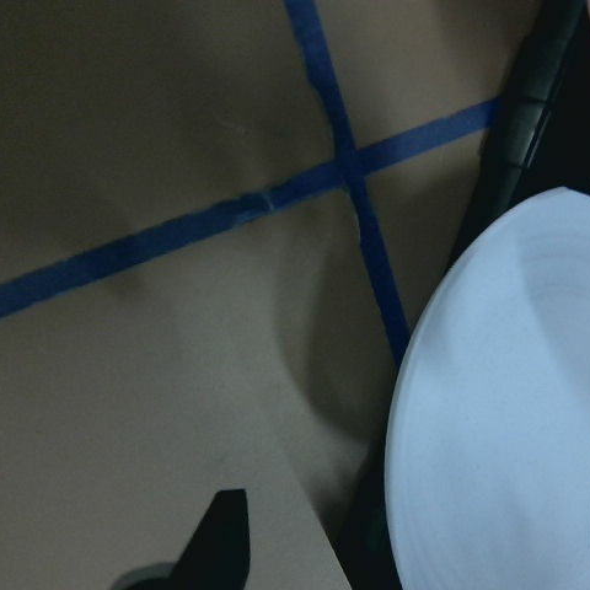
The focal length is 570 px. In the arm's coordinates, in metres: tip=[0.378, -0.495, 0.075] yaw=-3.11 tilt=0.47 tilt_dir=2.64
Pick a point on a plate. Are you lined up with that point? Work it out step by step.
Plate: pixel (575, 359)
Going straight down, the gripper lands at: (325, 379)
Error right in the picture ≈ 0.108 m
Error up in the picture ≈ -0.004 m
Picture right, in the arm's axes = (cos(yaw), sin(yaw)) = (cos(-3.11), sin(-3.11)) = (-1.000, -0.032)
Picture up, in the arm's axes = (-sin(yaw), cos(yaw)) = (0.032, -1.000)
Move = error right × picture right + error up × picture up = 0.108 × (-1.000, -0.032) + (-0.004) × (0.032, -1.000) = (-0.108, 0.001) m
Target = tip + move = (0.378, -0.495) + (-0.108, 0.001) = (0.270, -0.494) m
Length of the move = √((-0.108)² + 0.001²) = 0.108 m
Lined up (within 0.02 m)? 0.108 ≥ 0.02, so no
